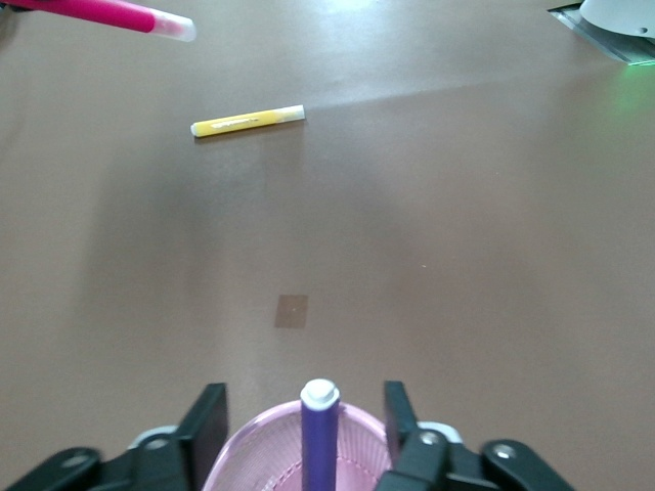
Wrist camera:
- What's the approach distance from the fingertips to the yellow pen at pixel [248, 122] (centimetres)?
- 32.1cm
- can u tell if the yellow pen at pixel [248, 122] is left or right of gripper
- Left
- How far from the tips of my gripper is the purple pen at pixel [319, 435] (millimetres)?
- 16mm
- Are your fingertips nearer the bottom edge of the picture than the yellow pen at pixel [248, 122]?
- Yes
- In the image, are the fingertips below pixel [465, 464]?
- No
